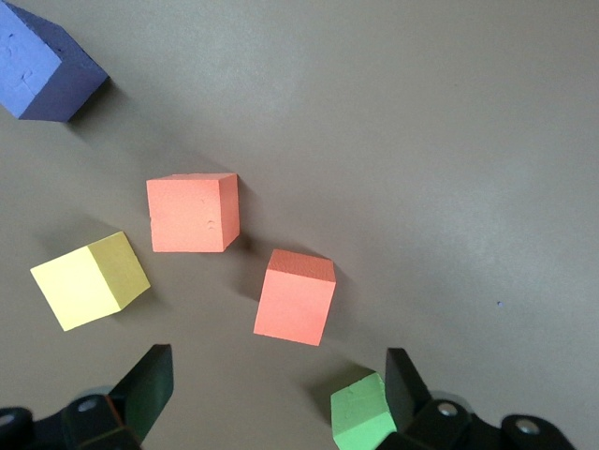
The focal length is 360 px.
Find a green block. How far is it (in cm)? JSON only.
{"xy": [359, 421], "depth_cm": 33.9}
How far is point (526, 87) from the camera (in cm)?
31.9
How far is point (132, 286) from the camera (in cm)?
34.7
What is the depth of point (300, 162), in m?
0.342
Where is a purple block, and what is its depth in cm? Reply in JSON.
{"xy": [36, 62], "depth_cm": 27.3}
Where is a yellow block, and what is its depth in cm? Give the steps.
Position in the image: (90, 279)
Endpoints: (78, 248), (106, 316)
Apparent size = sqrt((106 - 78)^2 + (316 - 248)^2) = 74 px
True size: about 6.4 cm
Depth = focal length * true size / apparent size = 360 * 6.4 / 74 = 31.1 cm
